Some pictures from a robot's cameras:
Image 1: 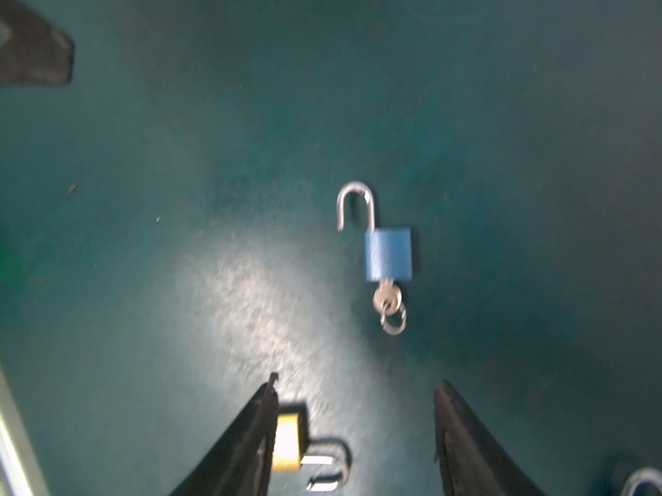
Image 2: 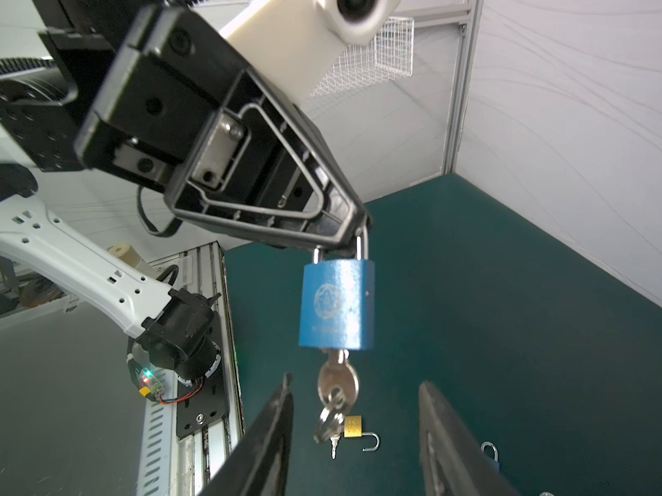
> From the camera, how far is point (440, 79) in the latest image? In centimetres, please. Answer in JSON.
{"estimate_cm": 70.3}
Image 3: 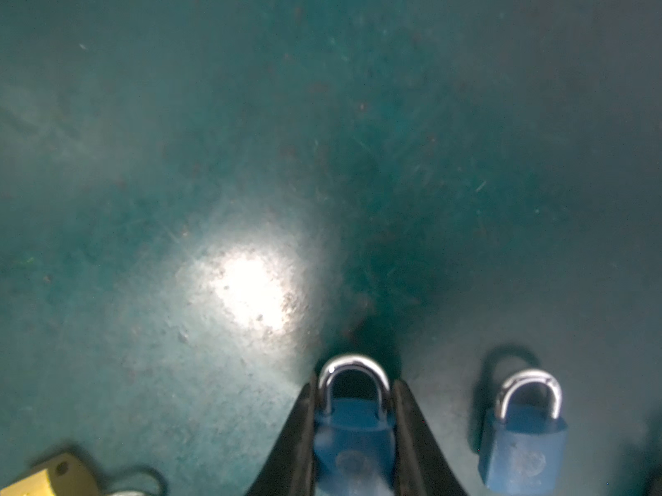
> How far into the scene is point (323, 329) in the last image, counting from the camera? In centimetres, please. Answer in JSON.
{"estimate_cm": 9.7}
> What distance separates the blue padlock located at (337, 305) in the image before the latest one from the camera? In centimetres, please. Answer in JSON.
{"estimate_cm": 8.1}
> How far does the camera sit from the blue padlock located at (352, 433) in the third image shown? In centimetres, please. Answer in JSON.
{"estimate_cm": 7.9}
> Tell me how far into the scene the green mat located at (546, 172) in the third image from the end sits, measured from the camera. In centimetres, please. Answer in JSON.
{"estimate_cm": 13.8}
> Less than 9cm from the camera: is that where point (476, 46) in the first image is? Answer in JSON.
{"estimate": false}
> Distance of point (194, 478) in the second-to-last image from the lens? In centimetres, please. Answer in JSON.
{"estimate_cm": 39.3}
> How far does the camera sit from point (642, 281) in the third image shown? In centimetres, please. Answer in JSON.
{"estimate_cm": 8.1}
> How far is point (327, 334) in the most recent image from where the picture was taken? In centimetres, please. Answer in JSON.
{"estimate_cm": 9.8}
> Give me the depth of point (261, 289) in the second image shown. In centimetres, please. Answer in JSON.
{"estimate_cm": 61.3}
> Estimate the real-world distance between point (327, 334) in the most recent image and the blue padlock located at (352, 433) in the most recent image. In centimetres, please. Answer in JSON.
{"estimate_cm": 2.9}
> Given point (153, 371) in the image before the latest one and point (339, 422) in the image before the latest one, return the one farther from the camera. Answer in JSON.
{"estimate": "point (153, 371) in the image before the latest one"}
